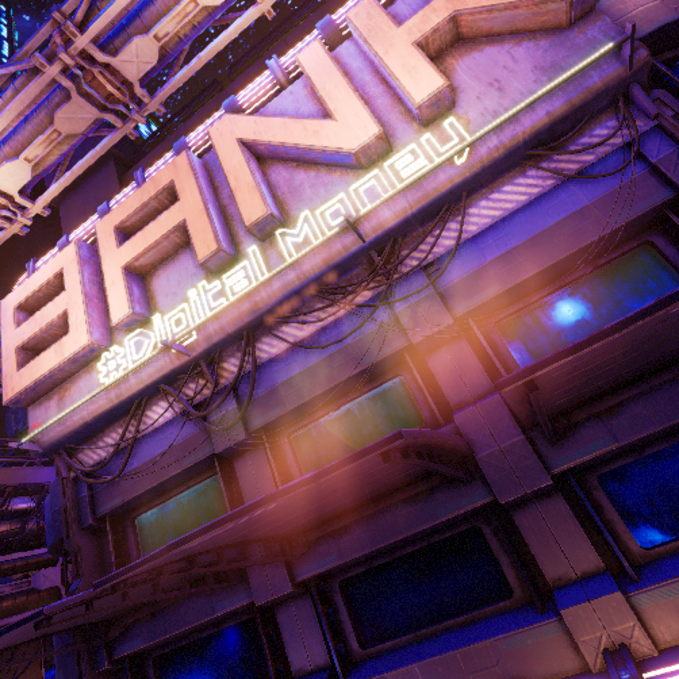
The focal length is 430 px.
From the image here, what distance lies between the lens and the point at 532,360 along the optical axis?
838 centimetres

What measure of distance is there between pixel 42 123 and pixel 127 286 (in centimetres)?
576

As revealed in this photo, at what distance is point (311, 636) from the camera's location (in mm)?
8588

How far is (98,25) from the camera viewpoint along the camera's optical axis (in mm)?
9065

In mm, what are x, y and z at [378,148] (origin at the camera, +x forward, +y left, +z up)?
(8235, -732, 3732)

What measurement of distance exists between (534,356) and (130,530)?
10.4 m

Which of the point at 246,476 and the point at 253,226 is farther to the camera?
the point at 246,476

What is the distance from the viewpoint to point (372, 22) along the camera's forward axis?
28.3 feet

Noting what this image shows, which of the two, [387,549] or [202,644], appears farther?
[202,644]

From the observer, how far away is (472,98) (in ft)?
26.4

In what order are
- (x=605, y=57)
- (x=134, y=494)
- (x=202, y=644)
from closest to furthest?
(x=605, y=57) < (x=202, y=644) < (x=134, y=494)

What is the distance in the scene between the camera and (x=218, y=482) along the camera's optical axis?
1051 cm

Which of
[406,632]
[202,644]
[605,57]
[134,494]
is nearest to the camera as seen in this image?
[605,57]

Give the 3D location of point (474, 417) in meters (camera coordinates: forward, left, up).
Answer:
(7.76, -2.29, -1.31)

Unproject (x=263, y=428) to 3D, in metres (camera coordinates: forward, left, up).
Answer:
(9.64, 1.72, -1.94)

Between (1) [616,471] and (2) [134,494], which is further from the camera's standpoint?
(2) [134,494]

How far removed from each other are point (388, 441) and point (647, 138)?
7440 millimetres

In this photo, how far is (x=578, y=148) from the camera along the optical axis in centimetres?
790

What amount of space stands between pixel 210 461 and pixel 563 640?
7.24 m

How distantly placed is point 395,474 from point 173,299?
6.46m

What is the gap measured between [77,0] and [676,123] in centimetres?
1345

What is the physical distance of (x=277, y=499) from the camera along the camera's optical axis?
4204 mm

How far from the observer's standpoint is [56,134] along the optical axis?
10.9 m
